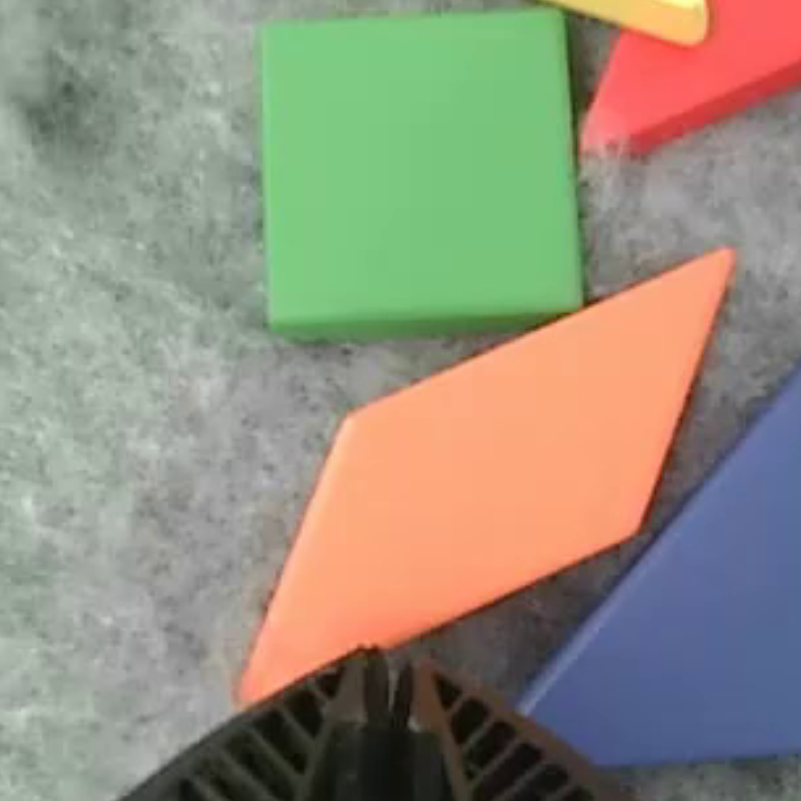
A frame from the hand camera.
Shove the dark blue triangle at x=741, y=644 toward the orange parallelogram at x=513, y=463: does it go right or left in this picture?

Left.

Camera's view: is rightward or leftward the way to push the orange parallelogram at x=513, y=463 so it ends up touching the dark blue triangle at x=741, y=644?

Rightward.

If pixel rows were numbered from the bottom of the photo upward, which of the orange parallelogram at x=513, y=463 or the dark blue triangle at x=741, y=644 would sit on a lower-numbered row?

The dark blue triangle.

